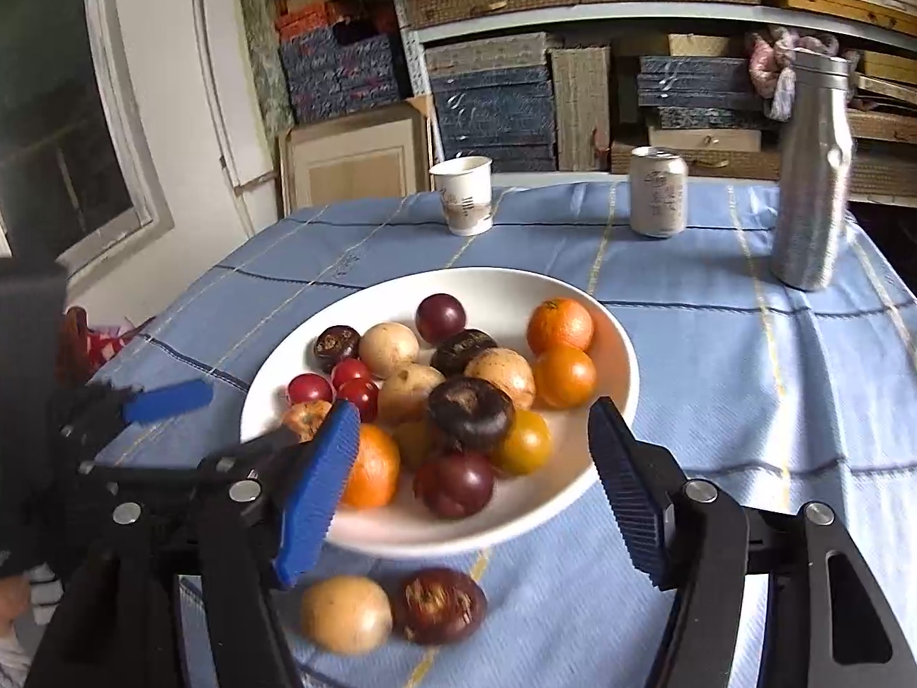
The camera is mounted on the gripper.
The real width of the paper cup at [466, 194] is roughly 61 millimetres.
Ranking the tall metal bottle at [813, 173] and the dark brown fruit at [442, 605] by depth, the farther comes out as the tall metal bottle.
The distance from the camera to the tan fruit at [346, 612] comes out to 145 millimetres.
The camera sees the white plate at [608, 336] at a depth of 277 millimetres.
